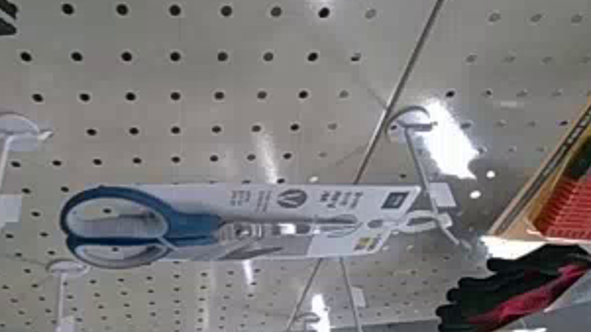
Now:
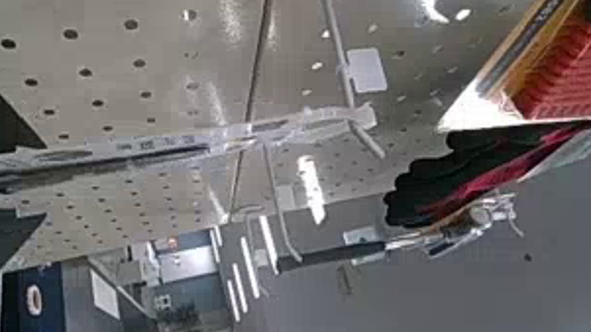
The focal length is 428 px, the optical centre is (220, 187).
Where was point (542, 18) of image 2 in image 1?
[546, 174]
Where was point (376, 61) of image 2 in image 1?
[447, 190]
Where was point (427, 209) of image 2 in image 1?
[473, 320]
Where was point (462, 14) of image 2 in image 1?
[491, 175]
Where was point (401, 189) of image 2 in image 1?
[453, 300]
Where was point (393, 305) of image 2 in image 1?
out of view
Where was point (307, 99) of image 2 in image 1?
hidden
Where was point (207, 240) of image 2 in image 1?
out of view
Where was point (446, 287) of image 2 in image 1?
out of view
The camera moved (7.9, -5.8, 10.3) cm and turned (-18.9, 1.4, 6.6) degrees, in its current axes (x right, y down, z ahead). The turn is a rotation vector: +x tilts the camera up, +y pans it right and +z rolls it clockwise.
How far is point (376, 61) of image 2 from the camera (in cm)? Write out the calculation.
Same point in image 1: (447, 190)
Lens distortion: small
Corrected for the turn = (447, 190) rotated by (18.9, -1.4, -6.6) degrees = (438, 17)
Shift in x = 438 - 376 = 62 px
Pixels from centre = 438 - 220 = 218 px
Depth = (focal length · move right - pixels from centre · move ahead) / shift = (428 · 7.9 - 218 · 10.3) / 62 = (3381.2 - 2245.4) / 62 = 1135.8 / 62 = 18.3 cm
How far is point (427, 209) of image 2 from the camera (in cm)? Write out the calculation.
Same point in image 1: (473, 320)
Lens distortion: small
Corrected for the turn = (473, 320) rotated by (18.9, -1.4, -6.6) degrees = (456, 147)
Shift in y = 147 - 209 = -62 px
Pixels from centre = 147 - 187 = -40 px
Depth = (focal length · move down - pixels from centre · move ahead) / shift = (428 · (-5.8) - (-40) · 10.3) / (-62) = (-2482.4 - (-412)) / (-62) = -2070.4 / (-62) = 33.4 cm
